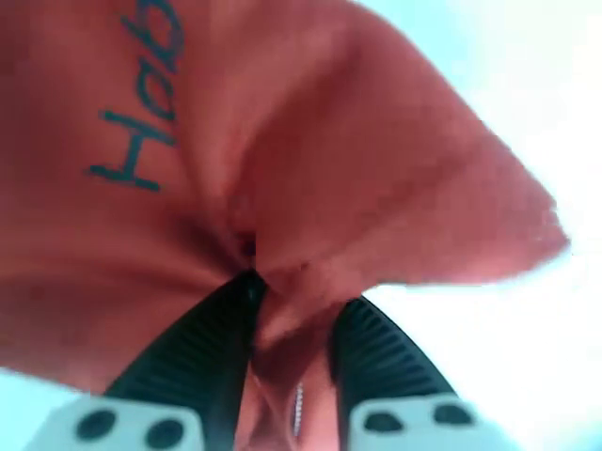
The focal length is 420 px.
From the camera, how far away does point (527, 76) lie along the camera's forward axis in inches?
4.42

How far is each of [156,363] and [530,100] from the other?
115 millimetres

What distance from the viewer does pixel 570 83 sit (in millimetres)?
112

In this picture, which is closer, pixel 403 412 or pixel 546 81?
pixel 403 412

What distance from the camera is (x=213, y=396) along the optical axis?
0.08 meters

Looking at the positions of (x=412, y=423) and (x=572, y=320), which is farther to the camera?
(x=572, y=320)

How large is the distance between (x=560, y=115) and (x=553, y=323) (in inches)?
2.98

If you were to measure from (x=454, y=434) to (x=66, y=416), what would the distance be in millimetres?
66

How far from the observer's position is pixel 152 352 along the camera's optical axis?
9.3cm

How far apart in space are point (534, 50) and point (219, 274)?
111 mm

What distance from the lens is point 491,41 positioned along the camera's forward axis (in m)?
0.11

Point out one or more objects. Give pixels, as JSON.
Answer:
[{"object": "red shirt", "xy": [329, 141]}]

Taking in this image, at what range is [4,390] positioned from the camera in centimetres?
17.7

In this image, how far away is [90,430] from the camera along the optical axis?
2.83 inches

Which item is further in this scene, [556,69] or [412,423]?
[556,69]

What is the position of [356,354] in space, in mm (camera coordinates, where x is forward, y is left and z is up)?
(98, -11, -30)

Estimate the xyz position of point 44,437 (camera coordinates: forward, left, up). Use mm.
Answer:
(69, 43, -35)

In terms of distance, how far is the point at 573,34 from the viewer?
0.11 m
